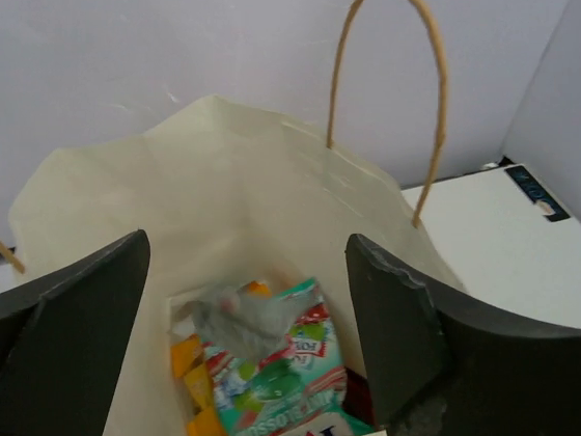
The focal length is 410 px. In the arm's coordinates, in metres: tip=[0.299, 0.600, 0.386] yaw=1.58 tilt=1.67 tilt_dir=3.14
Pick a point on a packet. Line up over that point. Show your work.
Packet: pixel (267, 397)
Going straight down, the gripper lands at: (275, 430)
Offset right in the picture ~ -0.006 m
Offset up in the picture ~ 0.023 m
Picture right, in the arm's axes = (cos(yaw), sin(yaw)) = (cos(1.58), sin(1.58)) = (-0.009, 1.000)
Picture up, in the arm's axes = (-sin(yaw), cos(yaw)) = (-1.000, -0.009)
Move = offset right * picture right + offset up * picture up = -0.006 * (-0.009, 1.000) + 0.023 * (-1.000, -0.009) = (-0.023, -0.006) m
New position = tip + move = (0.299, 0.600) + (-0.023, -0.006) = (0.276, 0.594) m
Distance to move = sqrt((-0.023)**2 + (-0.006)**2) = 0.024 m
Lined up before the move (within 0.02 m)? 0.024 >= 0.02, so no
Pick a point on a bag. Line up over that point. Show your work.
Bag: pixel (239, 192)
Going straight down, the gripper lands at: (275, 430)
Offset right in the picture ~ -0.025 m
Offset up in the picture ~ 0.159 m
Picture right, in the arm's axes = (cos(yaw), sin(yaw)) = (cos(1.58), sin(1.58)) = (-0.009, 1.000)
Picture up, in the arm's axes = (-sin(yaw), cos(yaw)) = (-1.000, -0.009)
Move = offset right * picture right + offset up * picture up = -0.025 * (-0.009, 1.000) + 0.159 * (-1.000, -0.009) = (-0.159, -0.026) m
New position = tip + move = (0.299, 0.600) + (-0.159, -0.026) = (0.140, 0.574) m
Distance to move = sqrt((-0.159)**2 + (-0.026)**2) = 0.161 m
Lined up before the move (within 0.02 m)? 0.161 >= 0.02, so no
